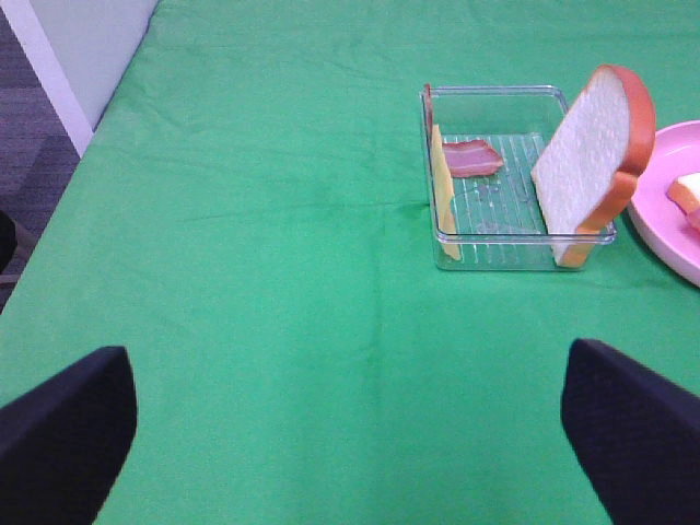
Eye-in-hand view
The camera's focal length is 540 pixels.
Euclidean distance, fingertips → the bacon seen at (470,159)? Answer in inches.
16.8 in
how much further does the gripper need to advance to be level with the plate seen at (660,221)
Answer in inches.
13.0 in
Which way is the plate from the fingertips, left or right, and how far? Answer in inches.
Right: 10.5 in
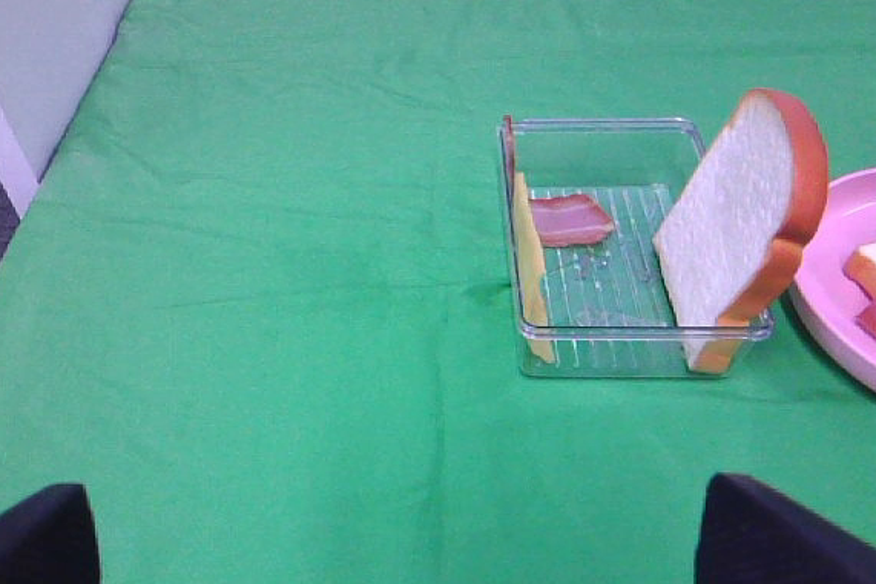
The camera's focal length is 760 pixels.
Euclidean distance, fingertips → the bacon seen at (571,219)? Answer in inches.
16.8 in
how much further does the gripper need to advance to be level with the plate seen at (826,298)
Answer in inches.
13.2 in
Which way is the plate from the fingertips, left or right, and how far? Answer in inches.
Right: 10.4 in
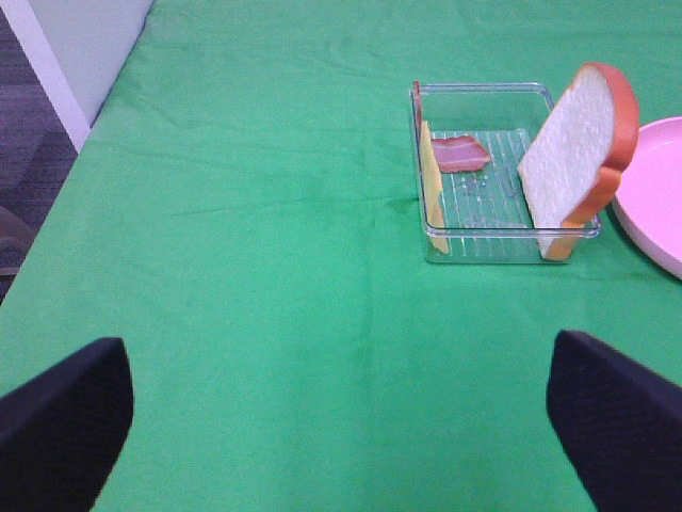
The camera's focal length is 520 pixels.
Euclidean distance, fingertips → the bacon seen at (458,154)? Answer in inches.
16.8 in
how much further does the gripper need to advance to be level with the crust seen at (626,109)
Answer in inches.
10.2 in
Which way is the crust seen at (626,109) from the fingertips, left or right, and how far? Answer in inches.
Right: 7.8 in
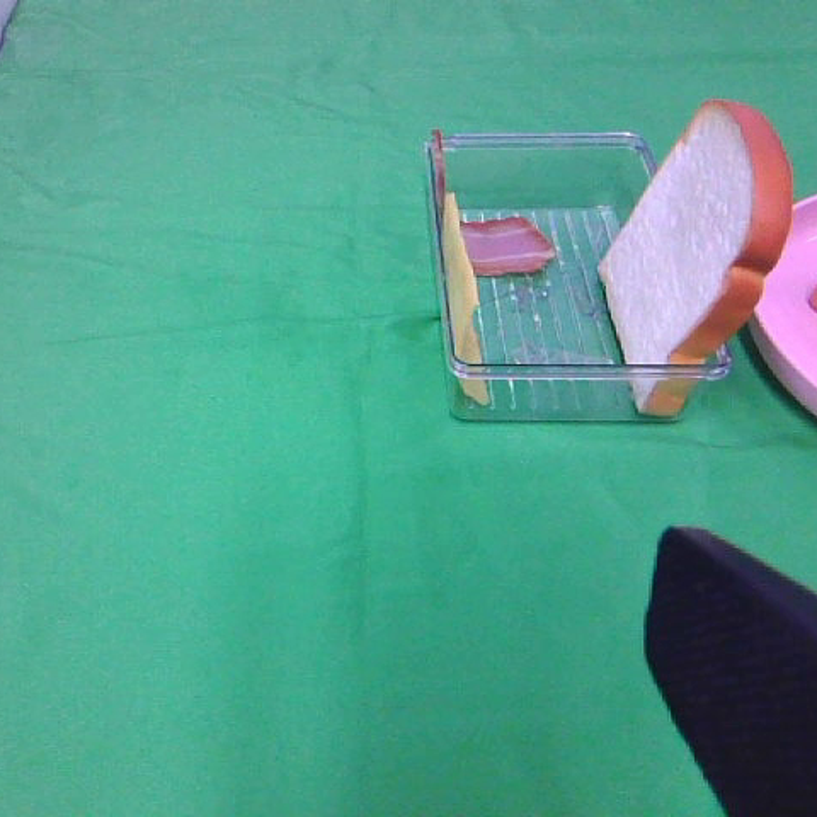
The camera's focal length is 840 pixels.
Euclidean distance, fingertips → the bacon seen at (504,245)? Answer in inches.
16.8 in
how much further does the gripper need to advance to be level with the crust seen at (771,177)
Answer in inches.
10.2 in
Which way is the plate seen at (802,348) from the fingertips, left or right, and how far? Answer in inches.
Right: 10.6 in
